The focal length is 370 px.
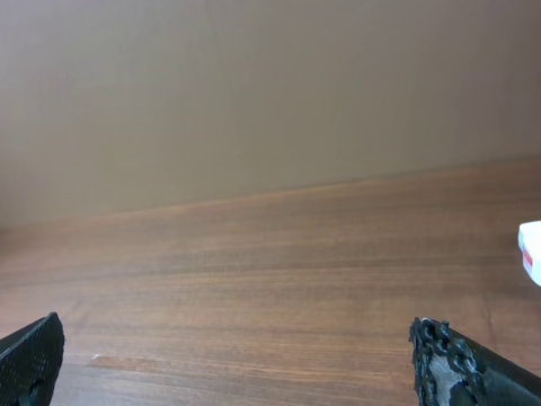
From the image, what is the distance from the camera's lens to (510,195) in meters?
0.469

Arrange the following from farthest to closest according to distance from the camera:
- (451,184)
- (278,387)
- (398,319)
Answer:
(451,184) → (398,319) → (278,387)

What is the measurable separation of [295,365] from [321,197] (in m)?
0.315

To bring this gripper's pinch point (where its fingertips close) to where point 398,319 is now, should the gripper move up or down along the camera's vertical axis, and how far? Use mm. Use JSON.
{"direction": "down", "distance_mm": 69}

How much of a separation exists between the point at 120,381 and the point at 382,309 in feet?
0.849

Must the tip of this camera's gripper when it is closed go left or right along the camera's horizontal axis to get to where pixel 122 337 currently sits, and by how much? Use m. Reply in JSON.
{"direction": "left", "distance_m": 0.158}

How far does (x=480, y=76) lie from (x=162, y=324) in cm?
51.8

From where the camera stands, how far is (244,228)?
0.558 meters

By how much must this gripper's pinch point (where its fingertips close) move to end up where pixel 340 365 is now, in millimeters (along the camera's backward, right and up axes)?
(-209, 65, -98)

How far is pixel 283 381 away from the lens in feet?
0.989

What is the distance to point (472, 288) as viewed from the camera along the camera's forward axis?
34.8 cm

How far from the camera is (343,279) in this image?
0.400 metres

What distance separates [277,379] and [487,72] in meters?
0.473

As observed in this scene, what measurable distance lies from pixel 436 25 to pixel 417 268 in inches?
12.81

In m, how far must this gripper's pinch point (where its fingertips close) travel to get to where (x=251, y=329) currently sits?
0.284

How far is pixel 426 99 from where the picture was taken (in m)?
0.539

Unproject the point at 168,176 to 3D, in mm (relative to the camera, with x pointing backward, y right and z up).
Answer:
(-693, -198, 51)

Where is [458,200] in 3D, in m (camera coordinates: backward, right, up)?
(-0.488, 0.239, 0.004)

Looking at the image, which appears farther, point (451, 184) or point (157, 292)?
point (451, 184)

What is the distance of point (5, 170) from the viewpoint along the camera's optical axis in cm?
78.1

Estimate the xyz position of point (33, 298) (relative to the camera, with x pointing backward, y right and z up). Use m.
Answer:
(-0.521, -0.359, -0.144)

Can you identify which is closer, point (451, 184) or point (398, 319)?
point (398, 319)

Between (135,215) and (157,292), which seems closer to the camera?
(157,292)

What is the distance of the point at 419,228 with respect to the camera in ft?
1.480

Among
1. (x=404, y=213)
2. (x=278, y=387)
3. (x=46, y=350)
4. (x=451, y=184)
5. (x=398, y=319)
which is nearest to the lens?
(x=46, y=350)

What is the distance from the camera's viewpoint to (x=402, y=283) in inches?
14.73

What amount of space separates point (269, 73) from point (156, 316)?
38.8cm
